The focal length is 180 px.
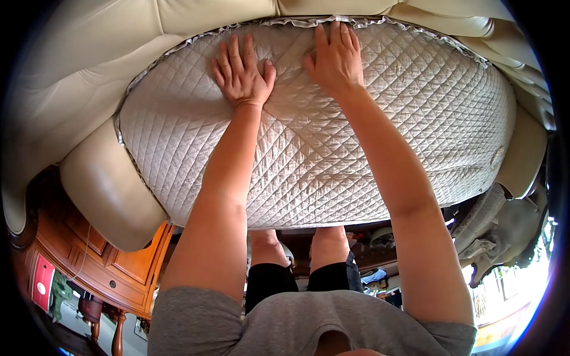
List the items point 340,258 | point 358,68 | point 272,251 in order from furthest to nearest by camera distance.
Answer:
point 272,251 → point 340,258 → point 358,68

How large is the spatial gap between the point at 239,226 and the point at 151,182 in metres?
0.438

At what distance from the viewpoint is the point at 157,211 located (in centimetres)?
55.9

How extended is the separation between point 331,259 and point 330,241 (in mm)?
66

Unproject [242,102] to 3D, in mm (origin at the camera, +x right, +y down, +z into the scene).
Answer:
(-93, -164, 366)

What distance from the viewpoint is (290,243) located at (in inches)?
52.55

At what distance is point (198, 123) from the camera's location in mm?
368

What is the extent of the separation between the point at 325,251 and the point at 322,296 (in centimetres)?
34.6

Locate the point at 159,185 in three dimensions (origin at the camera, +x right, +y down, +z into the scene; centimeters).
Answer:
(-39.2, 2.4, 47.3)

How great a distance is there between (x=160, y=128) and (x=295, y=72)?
1.119 feet

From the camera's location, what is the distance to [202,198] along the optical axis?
224mm

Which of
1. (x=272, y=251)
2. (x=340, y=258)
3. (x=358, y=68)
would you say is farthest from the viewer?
(x=272, y=251)

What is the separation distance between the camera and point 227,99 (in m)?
0.364

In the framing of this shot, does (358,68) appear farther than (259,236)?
No

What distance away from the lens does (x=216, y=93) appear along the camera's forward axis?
1.119 ft

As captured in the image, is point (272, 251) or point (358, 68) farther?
point (272, 251)

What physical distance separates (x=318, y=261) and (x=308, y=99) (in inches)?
20.30

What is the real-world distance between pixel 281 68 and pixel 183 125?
0.254 metres

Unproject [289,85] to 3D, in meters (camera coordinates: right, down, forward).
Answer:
(0.011, -0.190, 0.340)

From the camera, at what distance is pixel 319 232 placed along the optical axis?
684mm

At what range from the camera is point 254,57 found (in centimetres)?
30.0

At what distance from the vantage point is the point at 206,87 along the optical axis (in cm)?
32.6

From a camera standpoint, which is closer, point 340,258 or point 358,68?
point 358,68
